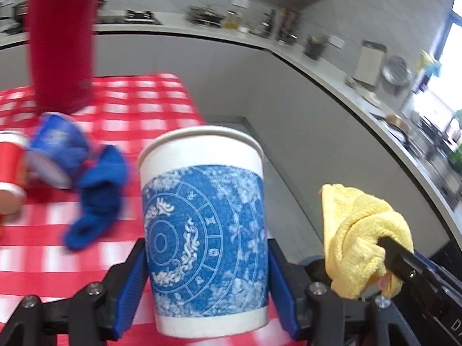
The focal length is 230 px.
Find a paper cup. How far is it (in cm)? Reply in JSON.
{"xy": [203, 229], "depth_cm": 8.4}
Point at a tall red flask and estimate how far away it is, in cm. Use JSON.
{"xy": [62, 19], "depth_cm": 23.0}
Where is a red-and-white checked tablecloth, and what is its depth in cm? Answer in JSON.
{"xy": [58, 267], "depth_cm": 18.7}
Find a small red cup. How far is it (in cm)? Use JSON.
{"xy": [4, 174], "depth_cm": 18.3}
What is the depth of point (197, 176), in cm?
8.9
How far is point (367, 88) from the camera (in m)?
1.365
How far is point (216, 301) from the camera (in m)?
0.078
